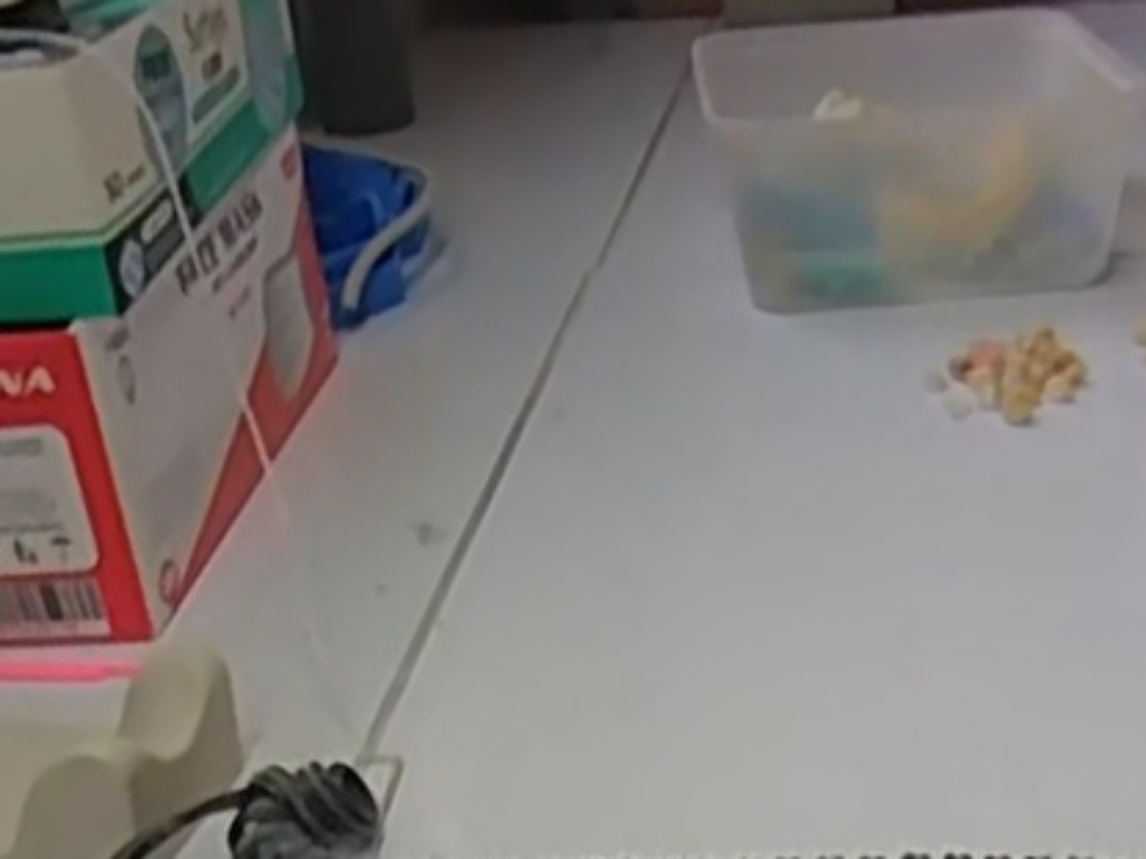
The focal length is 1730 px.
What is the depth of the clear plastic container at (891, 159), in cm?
70.3
